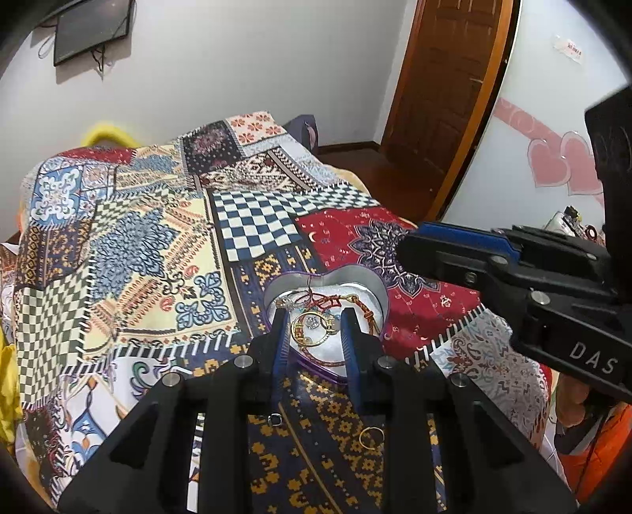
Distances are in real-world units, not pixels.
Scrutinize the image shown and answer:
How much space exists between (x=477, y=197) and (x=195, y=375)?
1210 mm

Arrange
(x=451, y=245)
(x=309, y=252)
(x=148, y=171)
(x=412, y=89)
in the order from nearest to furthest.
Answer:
(x=451, y=245), (x=309, y=252), (x=148, y=171), (x=412, y=89)

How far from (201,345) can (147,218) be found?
0.559ft

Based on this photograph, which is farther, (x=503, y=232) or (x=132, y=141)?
(x=132, y=141)

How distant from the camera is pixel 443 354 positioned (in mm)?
175

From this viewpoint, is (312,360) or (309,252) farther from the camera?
(309,252)

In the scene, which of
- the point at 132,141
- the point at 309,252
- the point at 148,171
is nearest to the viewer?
the point at 309,252

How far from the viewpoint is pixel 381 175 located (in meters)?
1.755

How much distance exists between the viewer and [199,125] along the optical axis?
1.068 meters

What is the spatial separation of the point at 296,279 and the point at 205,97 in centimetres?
127.7

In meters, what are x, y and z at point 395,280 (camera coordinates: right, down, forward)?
(0.079, 0.026, 0.234)

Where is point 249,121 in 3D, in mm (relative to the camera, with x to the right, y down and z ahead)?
(-189, -368, 583)

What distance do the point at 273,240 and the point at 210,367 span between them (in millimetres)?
146

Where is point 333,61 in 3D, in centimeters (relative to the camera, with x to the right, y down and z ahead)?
(11.0, -127.1, 122.6)

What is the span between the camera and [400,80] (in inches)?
58.35

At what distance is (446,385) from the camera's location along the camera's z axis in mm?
64

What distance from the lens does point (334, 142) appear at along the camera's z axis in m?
1.776

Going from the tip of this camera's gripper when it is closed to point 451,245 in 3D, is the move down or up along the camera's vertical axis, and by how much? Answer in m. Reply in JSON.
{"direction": "up", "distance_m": 0.039}

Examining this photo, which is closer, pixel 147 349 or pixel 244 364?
pixel 244 364

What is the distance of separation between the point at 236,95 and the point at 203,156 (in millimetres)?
857

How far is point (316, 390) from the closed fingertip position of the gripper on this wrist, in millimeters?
75

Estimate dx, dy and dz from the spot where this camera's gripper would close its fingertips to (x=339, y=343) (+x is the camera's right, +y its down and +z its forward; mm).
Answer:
(17, 31, 41)

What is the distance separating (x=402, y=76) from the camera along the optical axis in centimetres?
144.9

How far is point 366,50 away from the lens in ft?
4.103

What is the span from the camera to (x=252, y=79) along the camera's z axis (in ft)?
3.459

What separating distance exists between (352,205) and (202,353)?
0.281m

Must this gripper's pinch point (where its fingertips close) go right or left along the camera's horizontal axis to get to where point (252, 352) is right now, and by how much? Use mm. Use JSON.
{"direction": "left", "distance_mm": 25}
